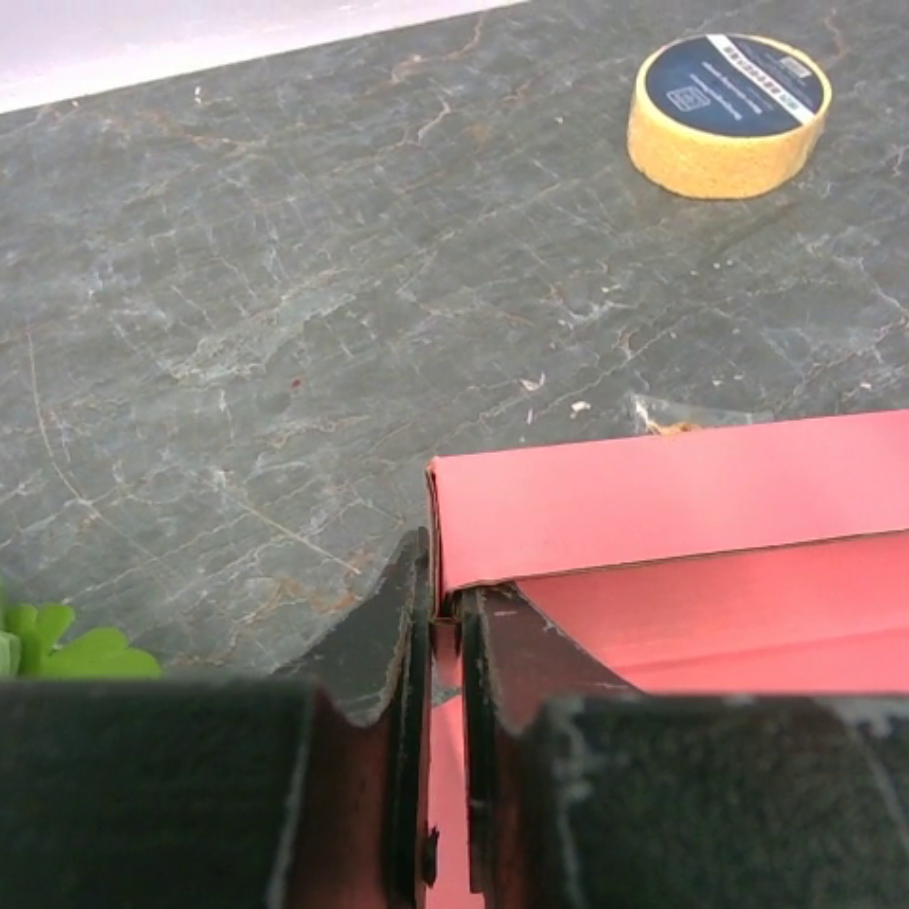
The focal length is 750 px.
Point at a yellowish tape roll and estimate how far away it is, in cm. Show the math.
Position in the image: (728, 112)
Endpoints: (631, 116), (824, 116)
Size in pixels = 824 - 631 = 193 px
Physical size: about 9.9 cm
Distance = focal length * physical size / size in pixels = 750 * 9.9 / 193 = 38.5 cm
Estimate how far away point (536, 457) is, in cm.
11.7
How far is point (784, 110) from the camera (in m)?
0.386
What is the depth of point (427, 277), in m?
0.382
